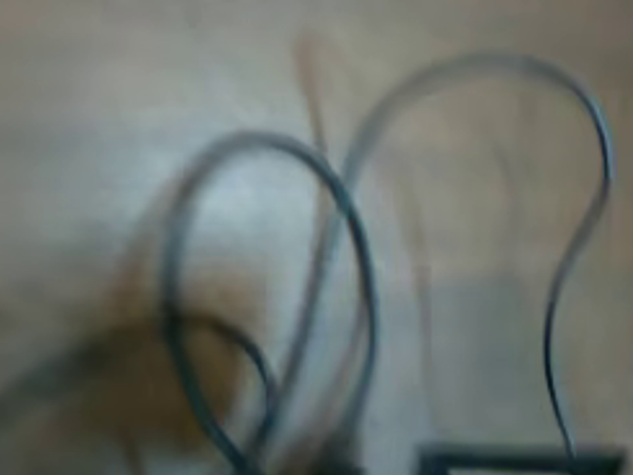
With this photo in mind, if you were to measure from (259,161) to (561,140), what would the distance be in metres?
0.21

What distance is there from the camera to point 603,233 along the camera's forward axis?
47.5 centimetres

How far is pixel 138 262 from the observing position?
0.799ft

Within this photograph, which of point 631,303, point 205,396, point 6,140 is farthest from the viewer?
point 631,303

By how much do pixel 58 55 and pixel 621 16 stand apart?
0.34m

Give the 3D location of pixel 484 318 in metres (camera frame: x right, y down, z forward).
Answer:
(0.077, 0.038, 0.390)

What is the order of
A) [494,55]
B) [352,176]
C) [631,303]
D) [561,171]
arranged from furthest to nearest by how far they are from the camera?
1. [631,303]
2. [561,171]
3. [494,55]
4. [352,176]

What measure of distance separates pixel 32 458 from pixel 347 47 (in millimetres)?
176

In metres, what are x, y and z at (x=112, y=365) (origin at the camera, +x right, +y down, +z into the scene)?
(-0.059, 0.037, 0.238)

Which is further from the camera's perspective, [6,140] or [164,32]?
[164,32]

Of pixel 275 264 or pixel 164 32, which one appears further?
pixel 275 264

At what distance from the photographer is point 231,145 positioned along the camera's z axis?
0.27 metres

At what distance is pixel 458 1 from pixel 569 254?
15.8 cm

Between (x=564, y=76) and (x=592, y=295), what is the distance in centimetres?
12.4

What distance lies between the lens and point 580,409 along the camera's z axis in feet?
1.55

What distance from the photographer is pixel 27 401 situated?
21.9 cm

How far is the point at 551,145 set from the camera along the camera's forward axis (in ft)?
1.38

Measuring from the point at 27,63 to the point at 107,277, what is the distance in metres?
0.06

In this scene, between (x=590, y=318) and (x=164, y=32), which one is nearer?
(x=164, y=32)

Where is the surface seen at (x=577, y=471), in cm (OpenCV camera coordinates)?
(9.6, 8.6, 30.8)

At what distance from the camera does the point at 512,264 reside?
1.324 feet

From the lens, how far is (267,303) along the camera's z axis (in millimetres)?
284

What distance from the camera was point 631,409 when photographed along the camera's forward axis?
0.53 metres
